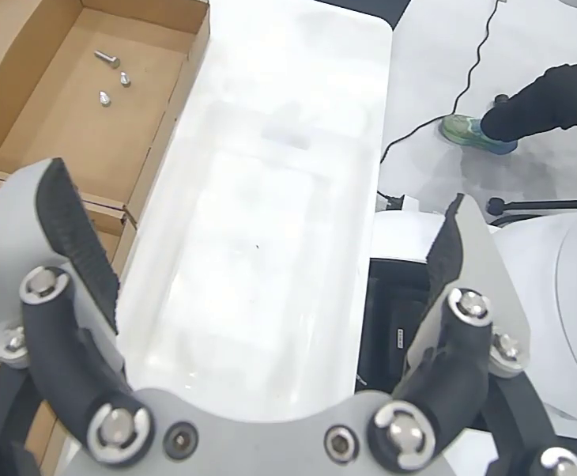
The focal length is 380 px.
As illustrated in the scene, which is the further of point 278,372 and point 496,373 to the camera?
point 278,372

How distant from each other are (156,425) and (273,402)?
39.1 cm

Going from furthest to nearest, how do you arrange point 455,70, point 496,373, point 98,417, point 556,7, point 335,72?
point 556,7 > point 455,70 > point 335,72 > point 496,373 > point 98,417

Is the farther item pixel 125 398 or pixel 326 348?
pixel 326 348

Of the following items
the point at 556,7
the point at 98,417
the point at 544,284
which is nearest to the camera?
the point at 98,417

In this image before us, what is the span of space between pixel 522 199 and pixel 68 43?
1465mm

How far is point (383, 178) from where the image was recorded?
133.2cm

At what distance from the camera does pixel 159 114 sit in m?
0.489

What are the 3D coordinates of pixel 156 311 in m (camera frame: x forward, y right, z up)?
(0.427, -0.147, -0.082)

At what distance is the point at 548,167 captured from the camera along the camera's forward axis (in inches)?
56.92

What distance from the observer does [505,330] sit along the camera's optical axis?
90 mm

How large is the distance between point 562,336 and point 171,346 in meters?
0.374

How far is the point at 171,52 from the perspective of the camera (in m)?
0.516

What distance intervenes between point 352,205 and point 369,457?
17.79 inches

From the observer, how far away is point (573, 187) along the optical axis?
1438mm

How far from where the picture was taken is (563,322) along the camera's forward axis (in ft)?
1.149

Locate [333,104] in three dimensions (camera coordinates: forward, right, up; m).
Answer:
(0.541, 0.067, 0.195)

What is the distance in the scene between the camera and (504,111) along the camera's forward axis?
1.155 metres

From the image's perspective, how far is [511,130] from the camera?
46.12 inches

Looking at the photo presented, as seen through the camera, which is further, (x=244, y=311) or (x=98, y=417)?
(x=244, y=311)

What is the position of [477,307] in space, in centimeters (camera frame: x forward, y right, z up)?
(8.7, 4.1, -1.5)

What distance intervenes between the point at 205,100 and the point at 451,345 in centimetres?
50.0

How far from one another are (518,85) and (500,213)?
2.128 feet
